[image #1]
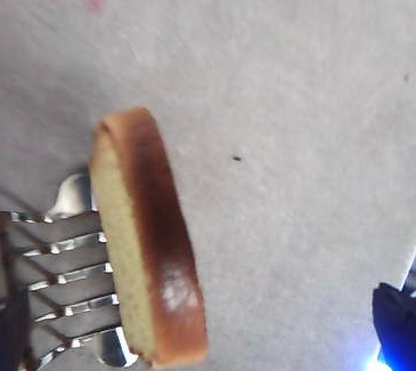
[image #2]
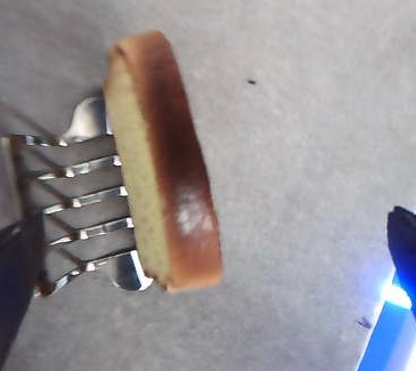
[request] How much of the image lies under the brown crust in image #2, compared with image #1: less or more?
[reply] More
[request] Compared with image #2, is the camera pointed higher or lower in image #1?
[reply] Higher
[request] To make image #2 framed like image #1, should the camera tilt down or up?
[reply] Up
